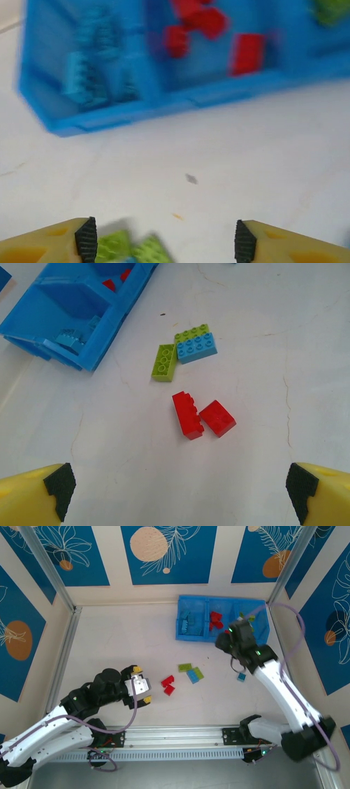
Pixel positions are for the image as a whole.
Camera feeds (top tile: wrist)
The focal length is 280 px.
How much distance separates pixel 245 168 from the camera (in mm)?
322

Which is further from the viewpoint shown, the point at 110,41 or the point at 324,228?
the point at 110,41

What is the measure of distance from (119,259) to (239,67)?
0.268m

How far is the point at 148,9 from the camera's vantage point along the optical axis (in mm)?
323

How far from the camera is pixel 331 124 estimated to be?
0.312 meters

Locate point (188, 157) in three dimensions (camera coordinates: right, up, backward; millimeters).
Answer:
(17, -32, -345)

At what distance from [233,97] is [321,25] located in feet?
0.477

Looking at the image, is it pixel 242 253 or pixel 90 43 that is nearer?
pixel 242 253

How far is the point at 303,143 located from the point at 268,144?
0.122 ft

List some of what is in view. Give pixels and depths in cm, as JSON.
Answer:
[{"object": "tray", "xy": [108, 117], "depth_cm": 33.3}]

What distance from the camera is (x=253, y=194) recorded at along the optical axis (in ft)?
1.024

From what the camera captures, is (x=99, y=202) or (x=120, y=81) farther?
(x=120, y=81)

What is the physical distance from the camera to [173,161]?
0.348 meters

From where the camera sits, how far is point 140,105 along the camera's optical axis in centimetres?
32.3

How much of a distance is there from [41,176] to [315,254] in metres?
0.402

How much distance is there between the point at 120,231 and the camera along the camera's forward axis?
323mm

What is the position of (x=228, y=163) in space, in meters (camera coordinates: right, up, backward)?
(0.063, -0.039, -0.329)

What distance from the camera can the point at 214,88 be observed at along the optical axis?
305 millimetres
